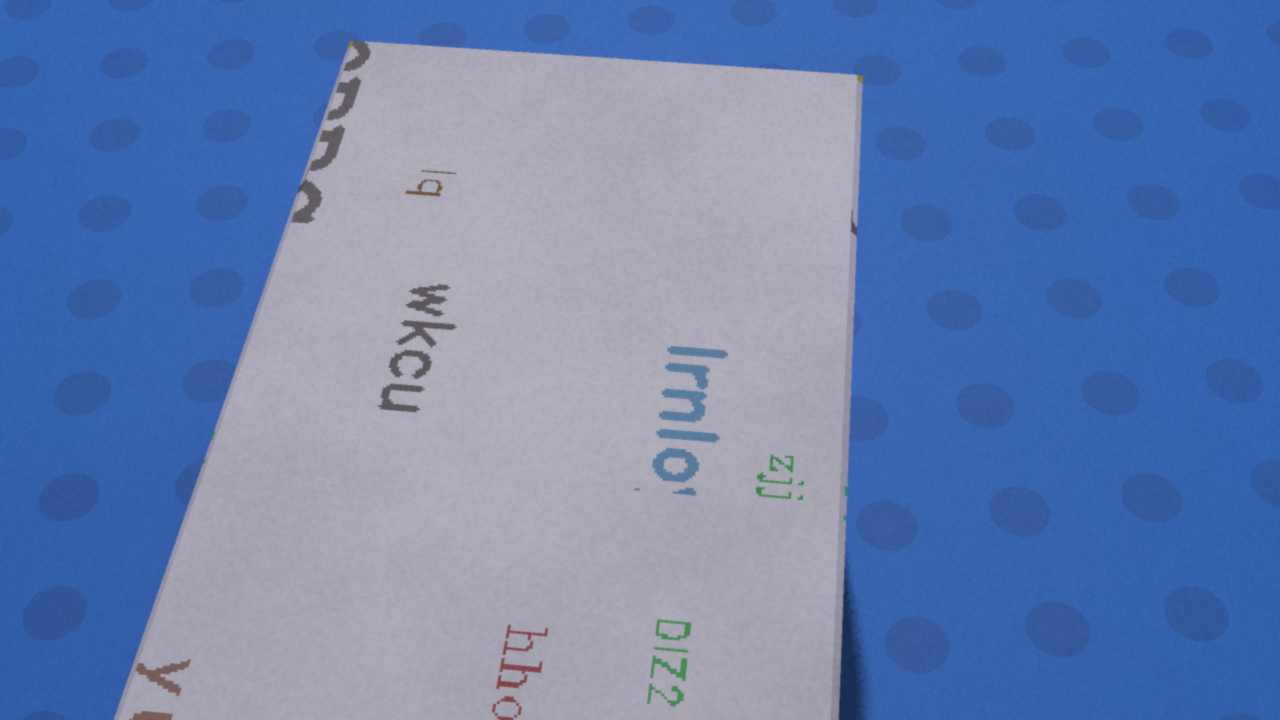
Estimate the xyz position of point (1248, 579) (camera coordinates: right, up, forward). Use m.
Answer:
(0.092, -0.033, 0.246)

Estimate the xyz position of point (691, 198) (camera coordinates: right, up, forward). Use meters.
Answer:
(0.006, 0.020, 0.199)

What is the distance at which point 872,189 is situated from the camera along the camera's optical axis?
0.300 m

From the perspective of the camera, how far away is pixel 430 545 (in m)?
0.167

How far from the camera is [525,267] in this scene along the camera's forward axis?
0.630 feet

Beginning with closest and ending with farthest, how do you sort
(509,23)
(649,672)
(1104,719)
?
(649,672), (1104,719), (509,23)

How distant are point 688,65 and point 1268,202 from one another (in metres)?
0.136

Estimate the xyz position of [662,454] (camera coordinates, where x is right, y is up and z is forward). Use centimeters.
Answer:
(0.2, -1.0, 17.4)

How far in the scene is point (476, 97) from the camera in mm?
211

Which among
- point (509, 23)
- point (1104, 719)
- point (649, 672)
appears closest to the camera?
point (649, 672)

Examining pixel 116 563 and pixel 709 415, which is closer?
pixel 709 415

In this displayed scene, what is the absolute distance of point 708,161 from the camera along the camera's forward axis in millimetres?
203

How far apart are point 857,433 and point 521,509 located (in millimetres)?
105

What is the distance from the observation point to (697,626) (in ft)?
0.528

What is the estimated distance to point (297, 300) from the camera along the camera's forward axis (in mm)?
189

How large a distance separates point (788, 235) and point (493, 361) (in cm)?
3.9

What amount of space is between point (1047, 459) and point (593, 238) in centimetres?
10.1

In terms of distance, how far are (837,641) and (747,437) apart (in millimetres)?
26

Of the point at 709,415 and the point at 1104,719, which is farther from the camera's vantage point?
the point at 1104,719

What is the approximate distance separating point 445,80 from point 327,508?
6.8 cm

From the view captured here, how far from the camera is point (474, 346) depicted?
0.605 ft

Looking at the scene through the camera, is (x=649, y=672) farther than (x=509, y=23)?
No

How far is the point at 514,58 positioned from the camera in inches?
8.51
